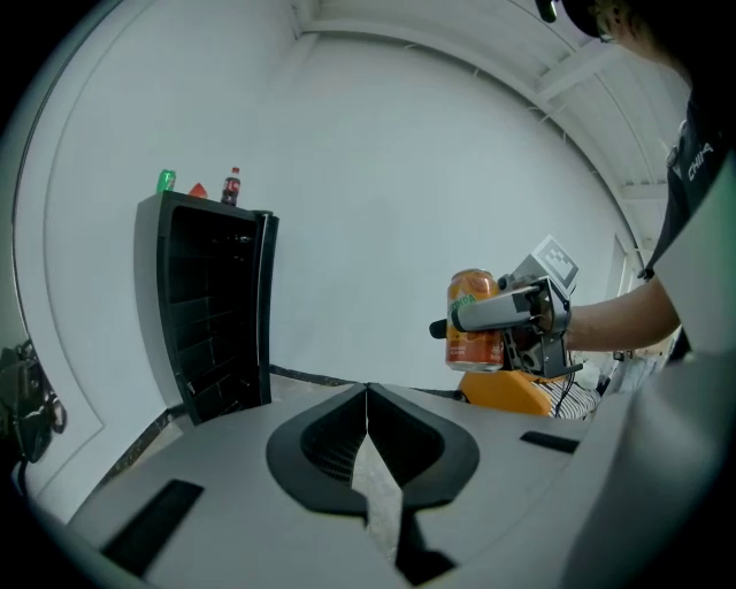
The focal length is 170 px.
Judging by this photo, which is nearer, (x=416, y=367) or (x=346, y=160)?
(x=346, y=160)

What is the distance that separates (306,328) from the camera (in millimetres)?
1088

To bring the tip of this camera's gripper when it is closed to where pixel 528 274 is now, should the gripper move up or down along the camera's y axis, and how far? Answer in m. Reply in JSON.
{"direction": "up", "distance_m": 0.079}

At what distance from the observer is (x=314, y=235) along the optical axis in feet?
3.129

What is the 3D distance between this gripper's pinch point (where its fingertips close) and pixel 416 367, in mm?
1179

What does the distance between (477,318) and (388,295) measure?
880 millimetres

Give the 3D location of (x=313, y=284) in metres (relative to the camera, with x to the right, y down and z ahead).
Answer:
(-0.334, -0.061, 1.020)

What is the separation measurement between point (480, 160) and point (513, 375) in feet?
4.565

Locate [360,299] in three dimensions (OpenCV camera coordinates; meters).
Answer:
(-0.049, 0.029, 1.036)

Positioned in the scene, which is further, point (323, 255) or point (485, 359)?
point (323, 255)

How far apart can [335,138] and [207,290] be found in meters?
1.086

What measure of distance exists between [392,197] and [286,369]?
1.365 meters

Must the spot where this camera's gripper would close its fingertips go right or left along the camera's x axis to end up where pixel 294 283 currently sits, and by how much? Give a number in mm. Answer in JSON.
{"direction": "left", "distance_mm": 462}

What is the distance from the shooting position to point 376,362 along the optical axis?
1.138 m

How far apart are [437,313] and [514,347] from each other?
0.894 meters

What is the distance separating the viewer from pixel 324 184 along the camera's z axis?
0.885 metres

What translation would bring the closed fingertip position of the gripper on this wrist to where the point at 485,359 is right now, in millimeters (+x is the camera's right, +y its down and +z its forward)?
(109, 11, 38)

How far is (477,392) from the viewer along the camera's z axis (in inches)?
41.93

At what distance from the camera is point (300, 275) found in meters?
1.008

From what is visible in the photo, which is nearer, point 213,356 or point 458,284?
point 458,284

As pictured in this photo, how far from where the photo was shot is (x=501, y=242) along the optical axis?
36.85 inches

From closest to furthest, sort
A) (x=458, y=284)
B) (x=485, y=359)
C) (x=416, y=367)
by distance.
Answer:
(x=485, y=359)
(x=458, y=284)
(x=416, y=367)

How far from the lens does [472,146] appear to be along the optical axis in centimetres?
80.4

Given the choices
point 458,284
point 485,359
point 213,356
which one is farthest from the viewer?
point 213,356

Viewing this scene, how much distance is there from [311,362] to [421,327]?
2.621ft

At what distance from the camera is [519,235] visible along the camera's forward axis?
3.023ft

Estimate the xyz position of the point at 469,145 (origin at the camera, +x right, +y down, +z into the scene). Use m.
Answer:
(0.640, -0.948, 0.804)
